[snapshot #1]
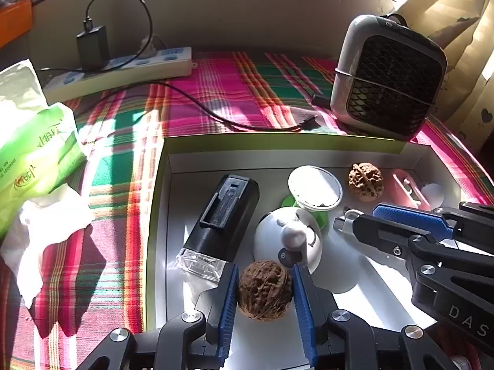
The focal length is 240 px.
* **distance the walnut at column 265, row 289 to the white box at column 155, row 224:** 2.6 in
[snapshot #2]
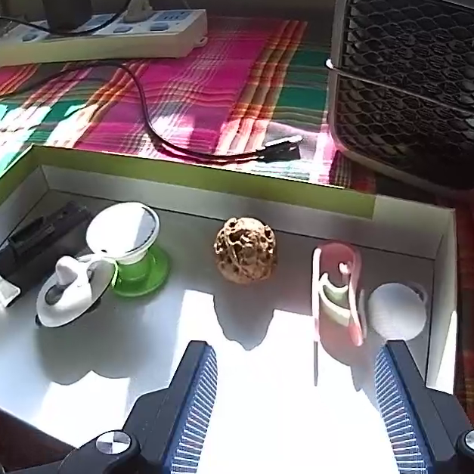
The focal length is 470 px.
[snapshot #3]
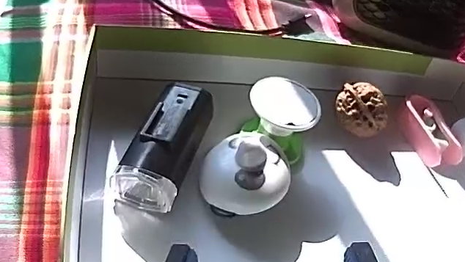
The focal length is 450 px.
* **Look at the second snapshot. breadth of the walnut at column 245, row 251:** 1.1 in
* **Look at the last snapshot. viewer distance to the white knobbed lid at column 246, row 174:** 7.5 in
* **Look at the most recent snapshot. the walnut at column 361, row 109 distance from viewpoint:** 9.3 in
